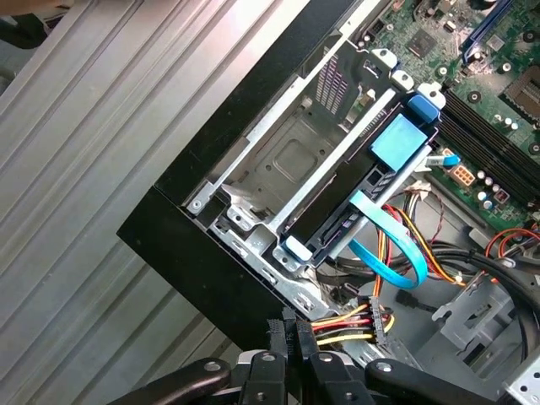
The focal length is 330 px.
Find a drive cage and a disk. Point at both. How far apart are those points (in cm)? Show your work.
Drive cage: pixel (286, 159), depth ~ 34.6 cm
Disk: pixel (338, 224), depth ~ 19.6 cm
Gap across the image ~ 6.3 cm
Depth gap = 34.6 - 19.6 = 15.0 cm
Straight-line distance = sqrt(gap across the image**2 + depth gap**2) = sqrt(6.3**2 + 15.0**2) = 16.3 cm
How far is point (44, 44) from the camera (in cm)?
37.1
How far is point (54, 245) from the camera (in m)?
0.376
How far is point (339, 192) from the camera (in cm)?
19.4
